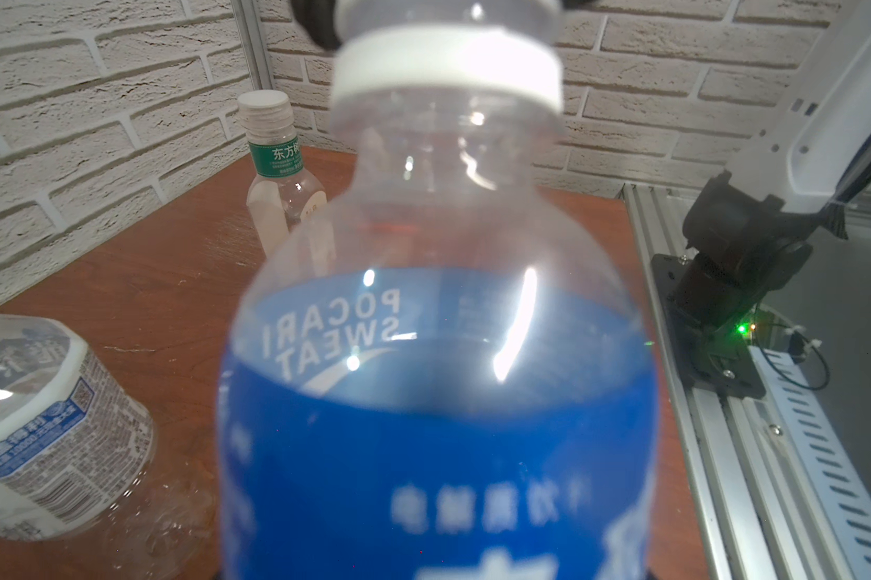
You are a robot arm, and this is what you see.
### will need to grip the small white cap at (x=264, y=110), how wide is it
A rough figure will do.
Around 0.04m across.

